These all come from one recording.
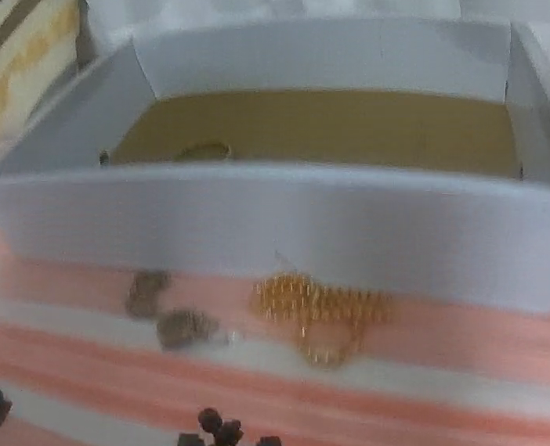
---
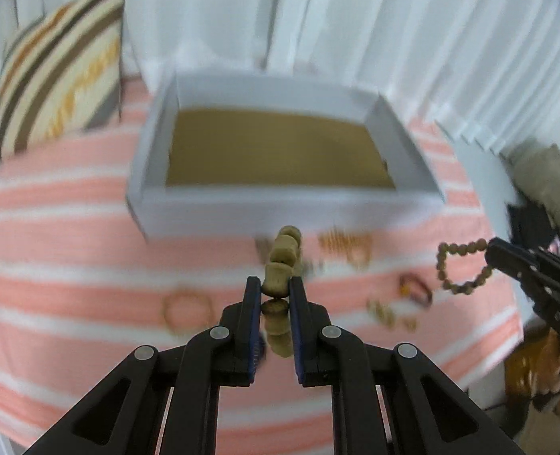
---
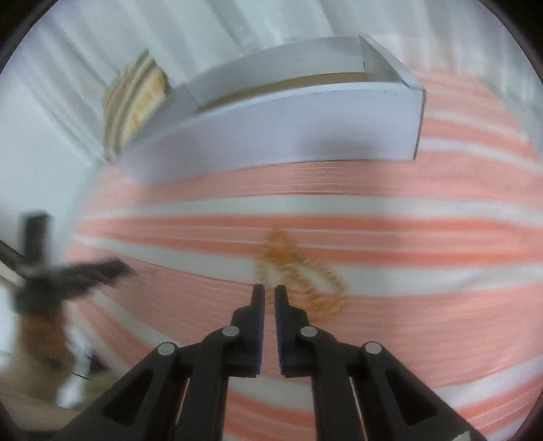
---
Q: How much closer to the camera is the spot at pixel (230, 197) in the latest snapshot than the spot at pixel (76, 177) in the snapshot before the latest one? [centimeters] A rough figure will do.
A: 7
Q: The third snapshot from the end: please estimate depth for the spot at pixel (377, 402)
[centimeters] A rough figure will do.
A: 27
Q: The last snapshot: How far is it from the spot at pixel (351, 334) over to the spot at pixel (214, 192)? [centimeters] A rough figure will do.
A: 24
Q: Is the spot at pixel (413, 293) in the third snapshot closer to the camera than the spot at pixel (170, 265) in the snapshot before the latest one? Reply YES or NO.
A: YES
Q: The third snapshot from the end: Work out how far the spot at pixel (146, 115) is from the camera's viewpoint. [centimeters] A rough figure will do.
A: 60
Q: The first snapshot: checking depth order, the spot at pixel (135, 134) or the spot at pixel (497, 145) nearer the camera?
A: spot at pixel (497, 145)
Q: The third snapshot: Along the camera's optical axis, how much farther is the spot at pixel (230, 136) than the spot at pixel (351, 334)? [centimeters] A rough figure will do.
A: 9
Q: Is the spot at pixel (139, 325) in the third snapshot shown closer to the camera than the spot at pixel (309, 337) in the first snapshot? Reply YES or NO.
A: YES
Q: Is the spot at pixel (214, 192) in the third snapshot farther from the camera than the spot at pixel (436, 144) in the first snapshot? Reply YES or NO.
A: NO
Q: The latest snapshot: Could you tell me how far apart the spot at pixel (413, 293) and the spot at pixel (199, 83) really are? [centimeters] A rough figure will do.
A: 61
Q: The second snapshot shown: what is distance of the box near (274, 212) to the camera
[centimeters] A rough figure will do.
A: 31
